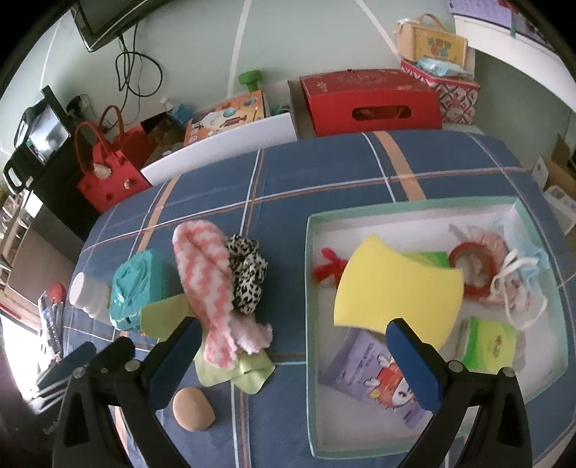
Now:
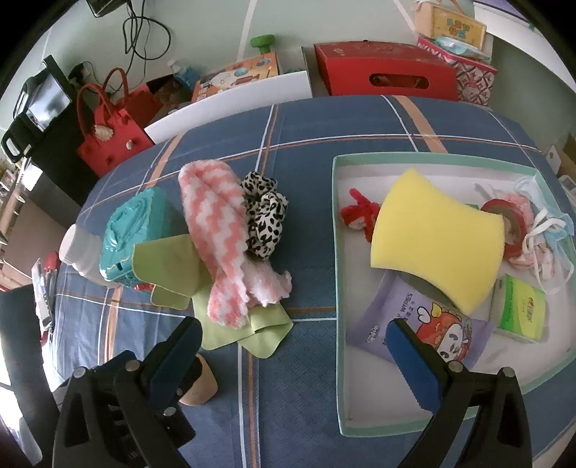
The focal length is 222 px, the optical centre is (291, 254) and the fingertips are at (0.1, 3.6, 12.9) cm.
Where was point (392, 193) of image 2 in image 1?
[353, 259]
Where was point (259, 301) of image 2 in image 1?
[245, 350]
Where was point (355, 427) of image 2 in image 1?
[329, 451]
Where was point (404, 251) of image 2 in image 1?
[361, 312]
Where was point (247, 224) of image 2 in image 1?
[233, 284]
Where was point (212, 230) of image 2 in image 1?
[203, 293]
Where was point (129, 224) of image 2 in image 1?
[133, 284]
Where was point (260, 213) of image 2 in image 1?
[243, 277]
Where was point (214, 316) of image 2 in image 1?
[209, 360]
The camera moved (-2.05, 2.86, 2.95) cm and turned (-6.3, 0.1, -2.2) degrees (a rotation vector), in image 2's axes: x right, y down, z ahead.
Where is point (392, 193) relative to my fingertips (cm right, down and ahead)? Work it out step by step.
Same point in image 1: (353, 259)
Lens distortion: too large to triangulate
Estimated depth ≈ 13.1 cm
Right of the camera ≈ 6.6 cm
Down from the camera ≈ -4.0 cm
Offset = (right, down, depth) − fingertips = (6.6, -4.0, 13.1) − (0.1, 3.6, 12.9) = (6.5, -7.6, 0.2) cm
Between the fingers? no
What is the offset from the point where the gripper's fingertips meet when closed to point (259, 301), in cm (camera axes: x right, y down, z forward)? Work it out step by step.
Same point in image 1: (245, 350)
Lens distortion: too large to triangulate
Estimated depth ≈ 15.9 cm
Right of the camera ≈ -2.4 cm
Down from the camera ≈ 3.5 cm
Offset = (right, down, depth) − fingertips = (-2.4, 3.5, 15.9) − (0.1, 3.6, 12.9) = (-2.5, -0.1, 3.0) cm
Between the fingers? no
